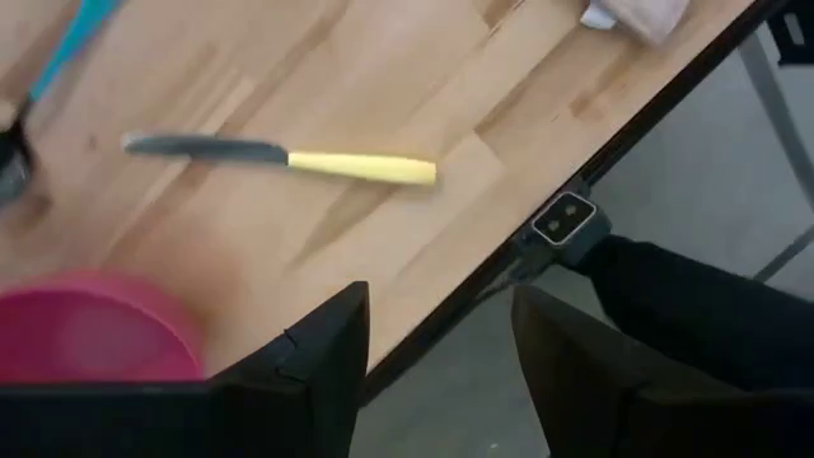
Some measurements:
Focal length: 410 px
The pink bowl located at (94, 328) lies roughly 32cm from the fingertips.
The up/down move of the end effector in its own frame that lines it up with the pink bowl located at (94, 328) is 12cm down.
